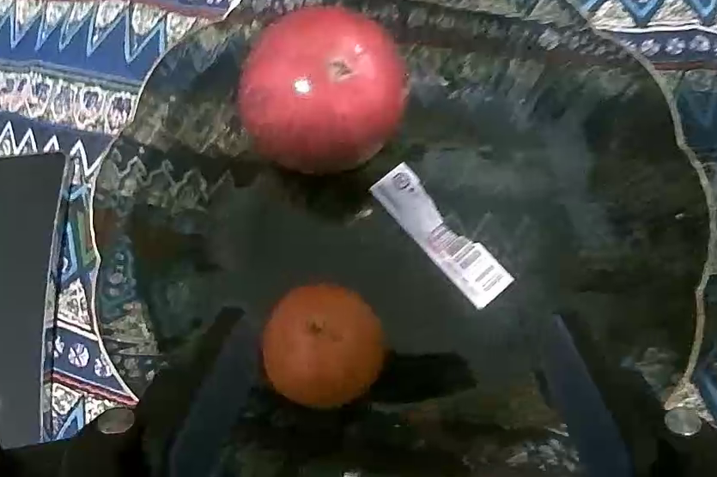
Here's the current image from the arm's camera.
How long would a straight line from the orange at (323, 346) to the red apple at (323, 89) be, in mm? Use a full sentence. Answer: From the orange at (323, 346) to the red apple at (323, 89) it is 93 mm.
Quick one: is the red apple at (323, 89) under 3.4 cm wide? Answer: no
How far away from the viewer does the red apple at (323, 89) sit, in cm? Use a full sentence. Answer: Measured from the camera, the red apple at (323, 89) is 19.4 cm away.
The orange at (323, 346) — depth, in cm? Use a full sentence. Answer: From the lens, the orange at (323, 346) is about 17.3 cm away.
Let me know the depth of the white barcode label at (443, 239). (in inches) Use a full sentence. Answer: The white barcode label at (443, 239) has a depth from the camera of 9.1 in.
